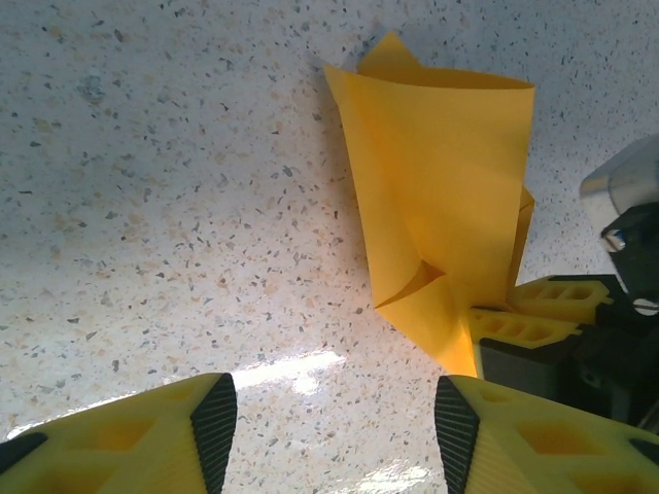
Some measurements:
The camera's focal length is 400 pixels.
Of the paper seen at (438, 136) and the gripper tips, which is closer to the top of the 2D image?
the paper seen at (438, 136)
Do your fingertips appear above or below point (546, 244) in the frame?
below
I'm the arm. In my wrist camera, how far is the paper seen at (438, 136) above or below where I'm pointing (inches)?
up by 1.6 inches
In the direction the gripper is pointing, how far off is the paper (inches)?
approximately 3.7 inches
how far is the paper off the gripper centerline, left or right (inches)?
right by 1.6 inches
